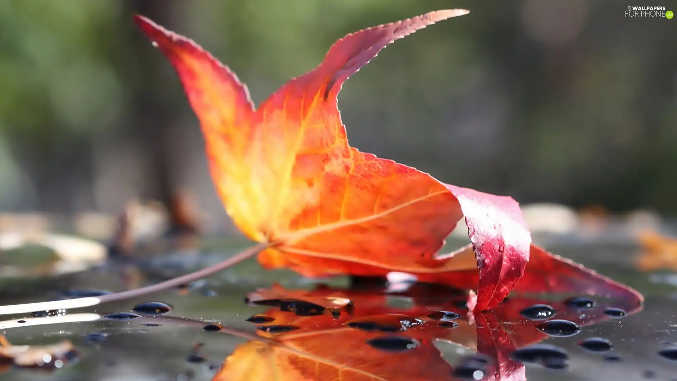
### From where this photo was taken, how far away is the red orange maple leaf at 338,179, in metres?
about 0.167 metres

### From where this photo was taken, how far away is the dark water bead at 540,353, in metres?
about 0.133 metres

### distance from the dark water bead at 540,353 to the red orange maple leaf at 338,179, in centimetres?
about 5.5 centimetres

